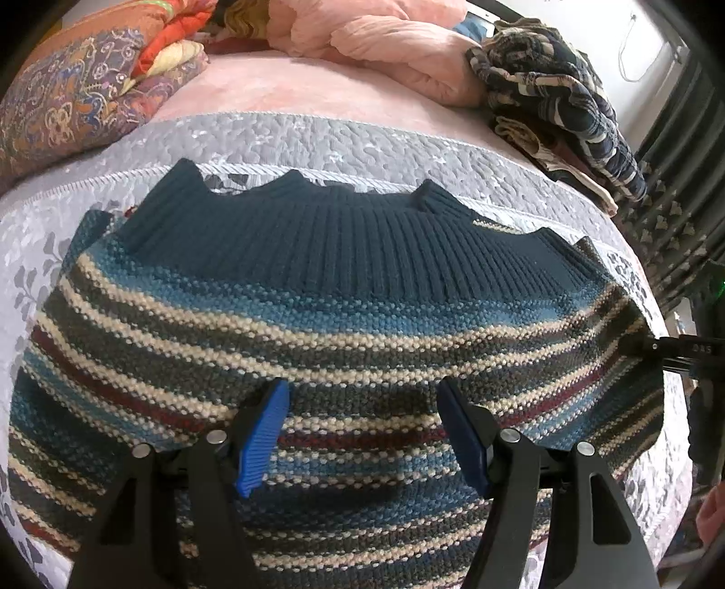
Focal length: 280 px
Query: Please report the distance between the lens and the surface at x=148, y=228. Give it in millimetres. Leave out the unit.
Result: 123
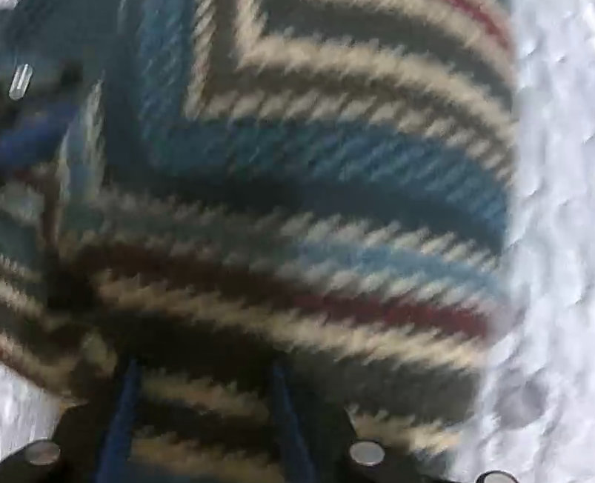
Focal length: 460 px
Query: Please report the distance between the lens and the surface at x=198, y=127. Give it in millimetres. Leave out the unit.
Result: 126
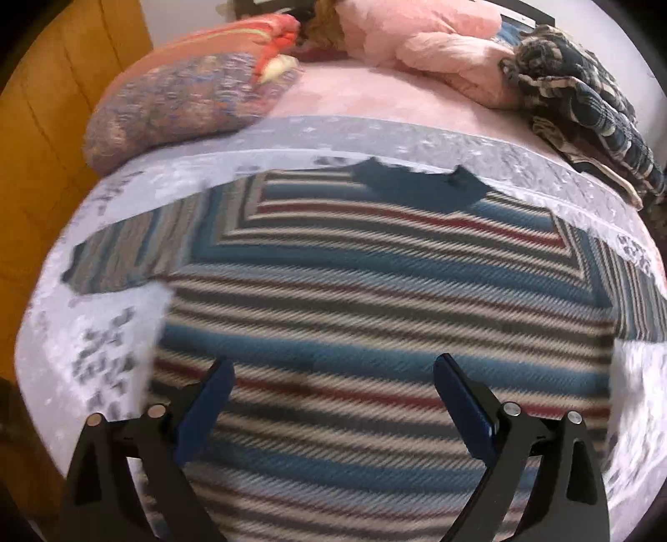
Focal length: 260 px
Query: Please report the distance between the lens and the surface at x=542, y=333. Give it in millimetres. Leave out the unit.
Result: 190
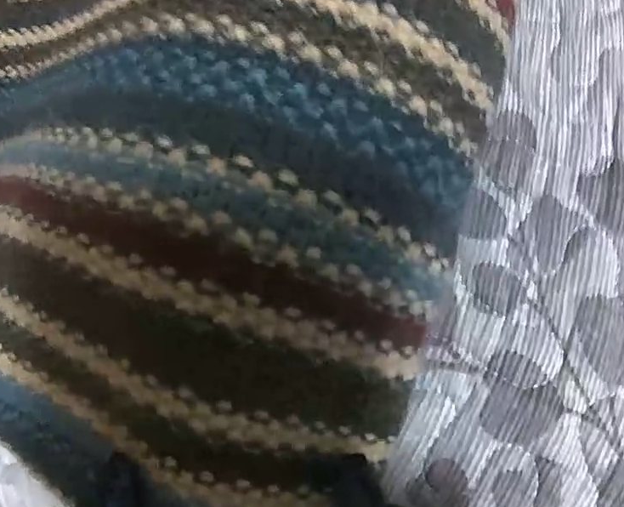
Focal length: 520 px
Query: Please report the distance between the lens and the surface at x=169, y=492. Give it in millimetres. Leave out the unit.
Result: 106
